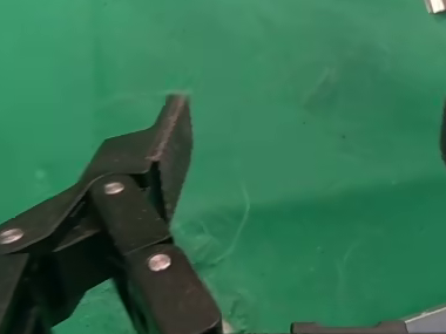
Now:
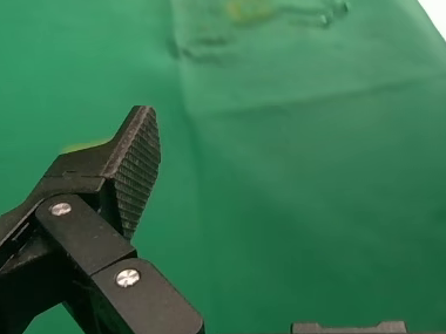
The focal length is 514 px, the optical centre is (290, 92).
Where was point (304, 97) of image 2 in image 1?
out of view
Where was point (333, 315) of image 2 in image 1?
[218, 75]
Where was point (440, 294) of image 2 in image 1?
[329, 67]
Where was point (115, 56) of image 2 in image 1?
out of view
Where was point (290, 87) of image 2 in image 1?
out of view
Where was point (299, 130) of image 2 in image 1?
out of view
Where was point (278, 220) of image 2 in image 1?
out of view
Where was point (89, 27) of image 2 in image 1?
out of view
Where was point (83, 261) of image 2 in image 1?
on the gripper
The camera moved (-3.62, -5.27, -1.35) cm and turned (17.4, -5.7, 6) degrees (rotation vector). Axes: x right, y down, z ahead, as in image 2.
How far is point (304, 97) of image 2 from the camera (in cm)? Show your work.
In image 1: out of view, so can't triangulate
Depth ≈ 44.7 cm
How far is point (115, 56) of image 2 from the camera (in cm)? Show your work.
In image 1: out of view, so can't triangulate
Depth ≈ 48.1 cm
